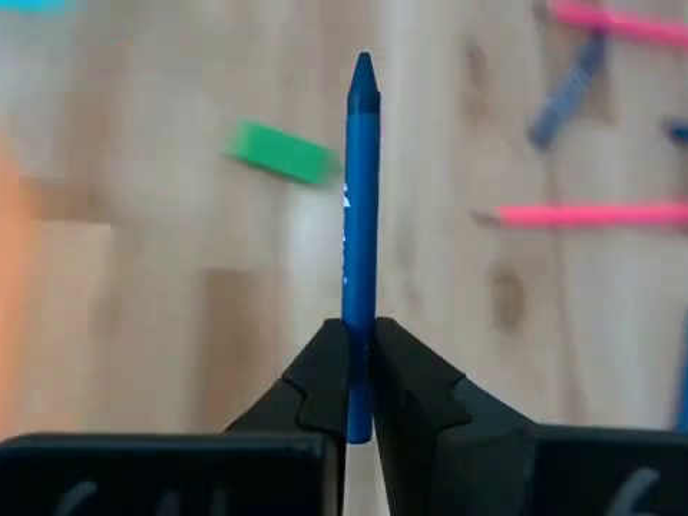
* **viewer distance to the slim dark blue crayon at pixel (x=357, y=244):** 10 centimetres
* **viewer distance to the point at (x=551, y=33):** 28 centimetres
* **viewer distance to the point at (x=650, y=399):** 24 centimetres
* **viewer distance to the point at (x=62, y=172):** 22 centimetres
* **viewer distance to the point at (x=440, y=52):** 26 centimetres
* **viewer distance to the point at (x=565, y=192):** 26 centimetres
